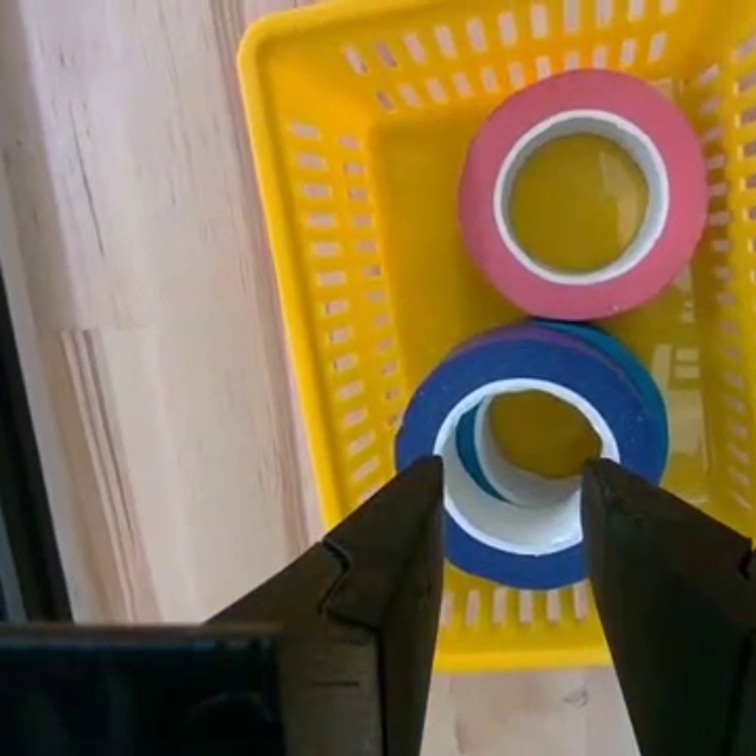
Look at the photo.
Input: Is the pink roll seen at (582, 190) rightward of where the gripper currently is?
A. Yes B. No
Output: A.
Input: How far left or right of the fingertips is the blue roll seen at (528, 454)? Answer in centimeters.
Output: right: 1.1 centimetres
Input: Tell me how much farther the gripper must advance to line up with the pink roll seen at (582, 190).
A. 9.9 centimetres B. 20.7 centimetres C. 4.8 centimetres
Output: A.
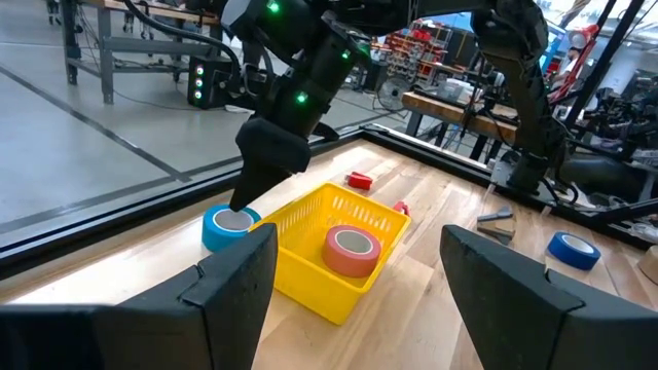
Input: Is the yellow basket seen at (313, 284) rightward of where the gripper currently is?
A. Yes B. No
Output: B.
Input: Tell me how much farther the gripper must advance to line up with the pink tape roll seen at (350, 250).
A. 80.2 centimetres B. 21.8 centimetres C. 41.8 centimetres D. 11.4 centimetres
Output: B.
